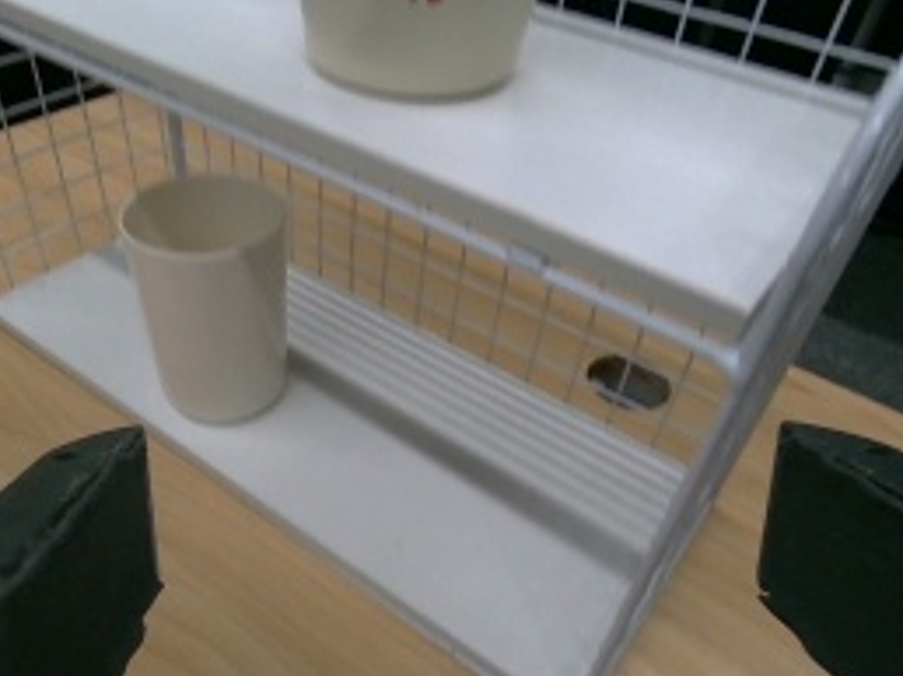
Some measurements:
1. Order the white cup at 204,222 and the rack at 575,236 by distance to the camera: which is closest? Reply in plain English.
Comparing how far the white cup at 204,222 and the rack at 575,236 are from the camera, the nearer is the rack.
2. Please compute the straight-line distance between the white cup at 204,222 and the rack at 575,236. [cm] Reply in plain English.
The Euclidean distance from the white cup at 204,222 to the rack at 575,236 measures 23.5 cm.
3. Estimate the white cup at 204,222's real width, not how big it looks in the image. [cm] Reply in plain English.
The white cup at 204,222 measures 6.2 cm across.
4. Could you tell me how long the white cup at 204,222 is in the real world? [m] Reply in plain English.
The longest visible dimension of the white cup at 204,222 is 0.116 m.
